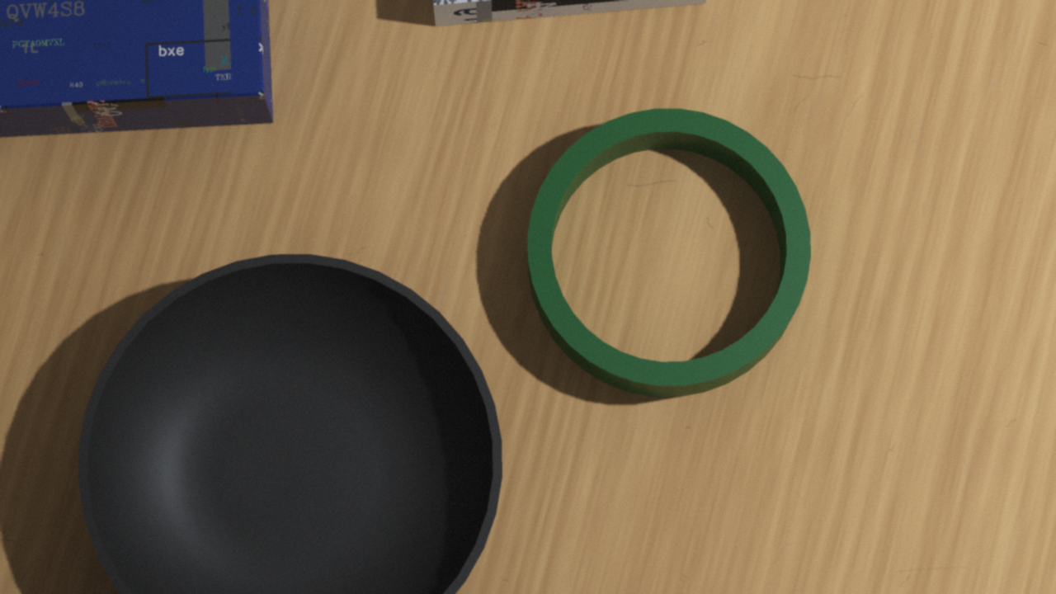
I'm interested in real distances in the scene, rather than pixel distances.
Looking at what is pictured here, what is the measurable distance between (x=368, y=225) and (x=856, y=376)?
16.9 cm

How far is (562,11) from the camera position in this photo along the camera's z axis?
0.98 m

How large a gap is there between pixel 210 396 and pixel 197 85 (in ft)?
0.33

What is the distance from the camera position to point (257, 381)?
0.95 metres

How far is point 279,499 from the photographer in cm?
94.7

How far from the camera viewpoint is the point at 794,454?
0.95 meters

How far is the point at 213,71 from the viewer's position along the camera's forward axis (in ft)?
3.08

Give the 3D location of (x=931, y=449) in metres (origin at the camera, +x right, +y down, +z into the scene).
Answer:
(0.132, 0.050, 0.955)

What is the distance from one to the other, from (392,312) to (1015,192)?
0.694ft

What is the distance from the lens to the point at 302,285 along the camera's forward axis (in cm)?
94.3

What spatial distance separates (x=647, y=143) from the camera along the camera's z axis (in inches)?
37.95

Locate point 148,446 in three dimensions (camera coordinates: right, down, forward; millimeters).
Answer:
(-123, 48, 944)

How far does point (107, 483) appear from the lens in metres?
0.93

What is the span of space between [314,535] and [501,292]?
0.10m

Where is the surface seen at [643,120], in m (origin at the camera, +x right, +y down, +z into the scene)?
(0.038, -0.058, 0.950)

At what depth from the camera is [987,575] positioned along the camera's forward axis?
947 mm

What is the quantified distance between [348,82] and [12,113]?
0.369 ft

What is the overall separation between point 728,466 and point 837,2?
0.16m
